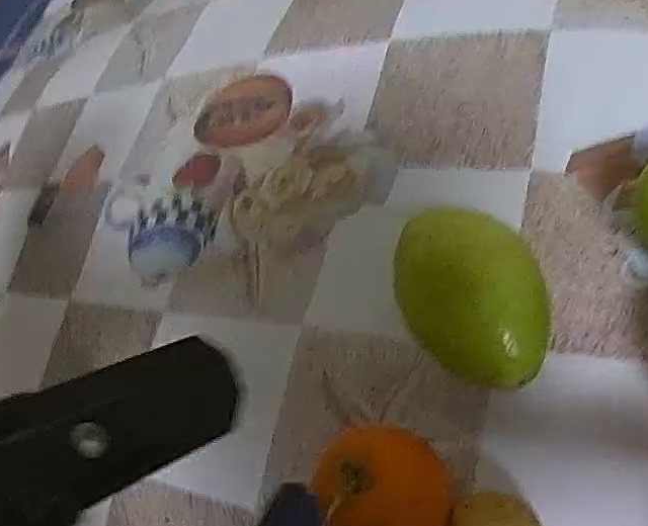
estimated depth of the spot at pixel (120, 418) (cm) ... 9
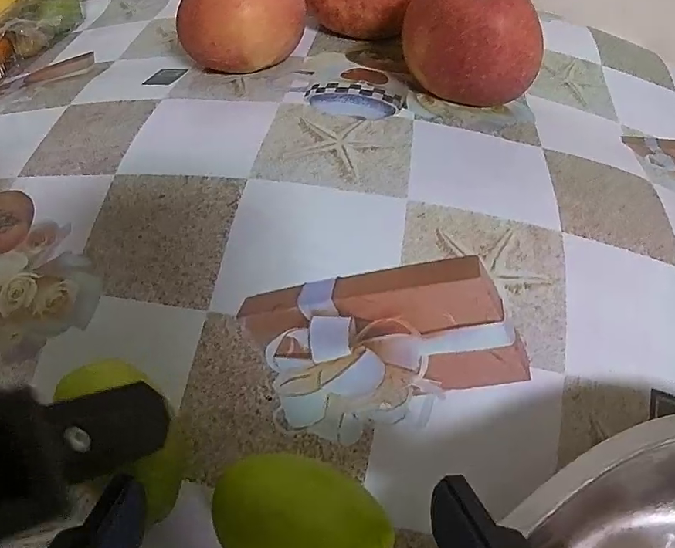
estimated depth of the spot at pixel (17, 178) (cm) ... 22
